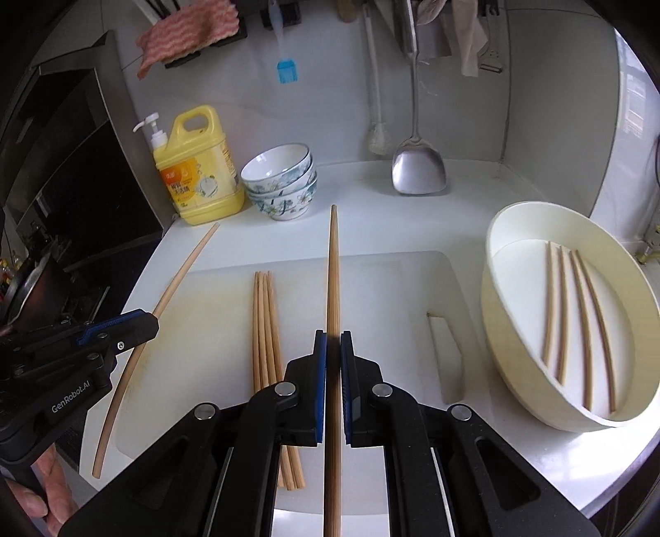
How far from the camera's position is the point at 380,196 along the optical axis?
0.418m

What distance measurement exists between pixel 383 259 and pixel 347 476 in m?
0.234

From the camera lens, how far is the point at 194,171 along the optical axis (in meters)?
0.362

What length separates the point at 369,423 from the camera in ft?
0.218

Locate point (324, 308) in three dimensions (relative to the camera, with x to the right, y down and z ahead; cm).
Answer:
(-0.7, 2.8, 26.2)

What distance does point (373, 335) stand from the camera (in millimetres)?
234

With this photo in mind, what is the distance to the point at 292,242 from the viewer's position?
0.364m

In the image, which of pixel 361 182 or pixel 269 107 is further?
pixel 361 182

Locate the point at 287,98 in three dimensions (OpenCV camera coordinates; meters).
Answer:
(-0.077, -0.319, 0.354)

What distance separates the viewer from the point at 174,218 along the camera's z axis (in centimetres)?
49.7

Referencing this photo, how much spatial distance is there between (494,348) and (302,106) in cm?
45.3

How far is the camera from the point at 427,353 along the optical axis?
0.700 ft

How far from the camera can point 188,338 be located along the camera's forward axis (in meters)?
0.258

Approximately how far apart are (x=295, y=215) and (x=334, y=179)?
5.21 inches

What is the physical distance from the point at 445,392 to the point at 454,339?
5.6cm

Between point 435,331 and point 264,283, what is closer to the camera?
point 435,331

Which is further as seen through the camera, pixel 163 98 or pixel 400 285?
pixel 163 98
